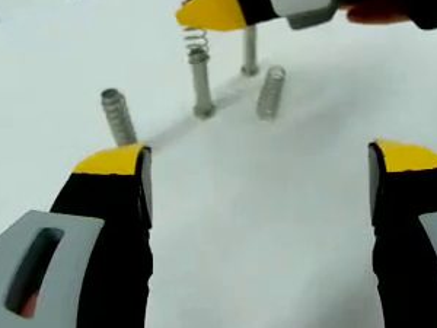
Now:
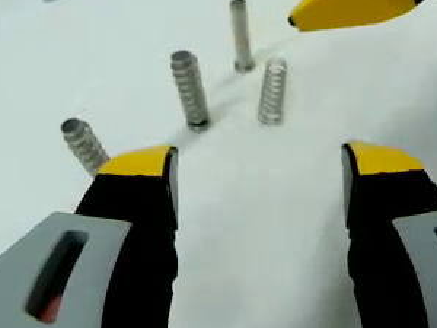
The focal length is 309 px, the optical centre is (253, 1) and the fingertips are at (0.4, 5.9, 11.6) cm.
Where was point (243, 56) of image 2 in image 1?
[250, 62]
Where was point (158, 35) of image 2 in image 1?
[173, 38]
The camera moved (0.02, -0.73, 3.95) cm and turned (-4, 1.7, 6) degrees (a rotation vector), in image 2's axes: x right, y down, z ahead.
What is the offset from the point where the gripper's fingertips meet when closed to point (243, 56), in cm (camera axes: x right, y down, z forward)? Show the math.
Match in image 1: (250, 62)
Lens distortion: small
Corrected for the turn = (250, 62) rotated by (4, -1.7, -6) degrees = (246, 40)
Shift in y = 40 - 56 = -16 px
Pixels from centre = 40 - 1 = 39 px
Depth = (focal length · move down - pixels from centre · move ahead) / shift = (309 · (-0.73) - 39 · 3.95) / (-16) = (-225.57 - 154.05) / (-16) = -379.62 / (-16) = 23.7 cm
Right of the camera = (x - centre x) · depth / focal length = (243 - 253) · 23.7 / 309 = -0.8 cm
Down from the camera = (y - centre y) · depth / focal length = (56 - 1) · 23.7 / 309 = 4.2 cm
Offset = (right, down, depth) - fingertips = (-0.8, 4.2, 23.7) - (0.4, 5.9, 11.6) = (-1.2, -1.7, 12.1) cm
Between the fingers? no
